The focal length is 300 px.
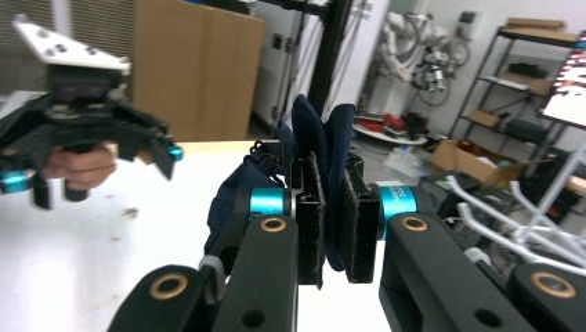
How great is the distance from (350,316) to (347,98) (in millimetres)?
2387

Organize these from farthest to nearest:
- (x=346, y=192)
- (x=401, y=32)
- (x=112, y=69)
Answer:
1. (x=401, y=32)
2. (x=112, y=69)
3. (x=346, y=192)

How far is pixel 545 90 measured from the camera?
2.395 m

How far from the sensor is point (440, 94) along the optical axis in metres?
3.247

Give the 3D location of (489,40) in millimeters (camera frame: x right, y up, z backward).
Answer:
(1884, 1194, -2858)

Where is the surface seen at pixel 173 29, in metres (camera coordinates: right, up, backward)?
(-0.678, 0.765, -1.687)

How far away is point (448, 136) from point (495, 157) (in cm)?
71.2

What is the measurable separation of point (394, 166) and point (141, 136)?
248.0 centimetres

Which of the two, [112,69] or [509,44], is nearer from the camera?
[112,69]

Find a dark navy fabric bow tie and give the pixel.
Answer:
[325, 139]

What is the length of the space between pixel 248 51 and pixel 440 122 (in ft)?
7.674

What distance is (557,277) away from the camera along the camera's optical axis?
5.5 centimetres

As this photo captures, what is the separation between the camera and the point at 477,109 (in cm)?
279.5

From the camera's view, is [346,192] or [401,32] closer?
[346,192]

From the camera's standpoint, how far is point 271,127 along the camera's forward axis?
237.6cm

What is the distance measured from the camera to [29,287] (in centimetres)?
30.3

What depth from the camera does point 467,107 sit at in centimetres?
305.8

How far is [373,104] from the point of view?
3.114 metres
